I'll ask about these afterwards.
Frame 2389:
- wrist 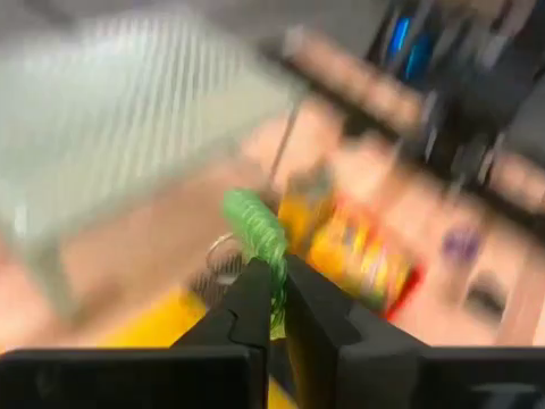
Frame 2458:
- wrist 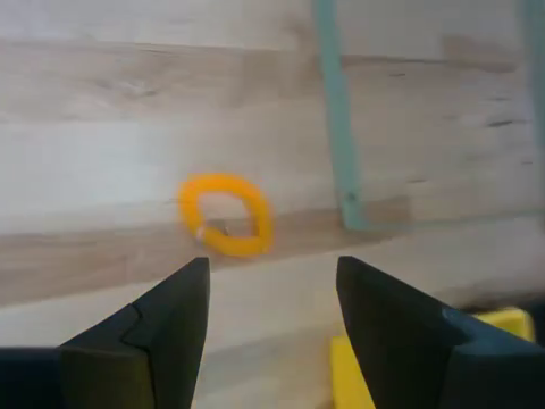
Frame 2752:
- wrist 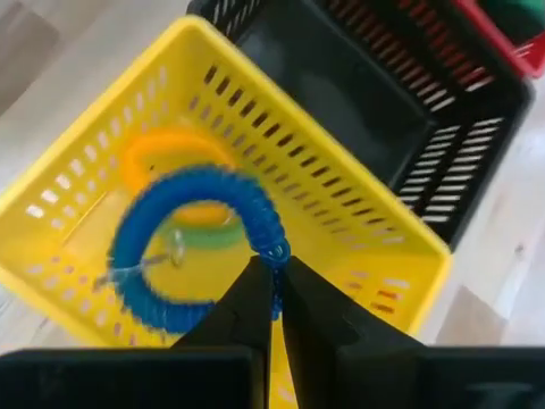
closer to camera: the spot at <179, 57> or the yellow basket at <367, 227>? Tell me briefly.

Going with the spot at <179, 57>.

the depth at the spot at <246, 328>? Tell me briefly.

Estimated at 6.4 cm.

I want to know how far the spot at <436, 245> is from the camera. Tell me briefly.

Approximately 16.8 cm.

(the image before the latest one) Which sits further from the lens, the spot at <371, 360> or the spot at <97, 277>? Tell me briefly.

The spot at <97, 277>, by depth.

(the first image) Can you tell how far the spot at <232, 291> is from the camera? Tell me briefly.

Looks like 8.0 cm.

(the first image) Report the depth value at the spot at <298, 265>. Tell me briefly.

9.8 cm, roughly.

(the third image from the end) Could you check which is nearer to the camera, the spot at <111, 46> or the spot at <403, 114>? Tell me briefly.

The spot at <111, 46> is the nearer one.

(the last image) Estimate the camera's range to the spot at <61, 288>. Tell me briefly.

About 12.6 cm.

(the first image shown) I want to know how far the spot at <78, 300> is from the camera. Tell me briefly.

It's roughly 34.5 cm from the lens.

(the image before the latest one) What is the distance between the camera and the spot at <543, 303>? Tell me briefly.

30.9 cm or so.

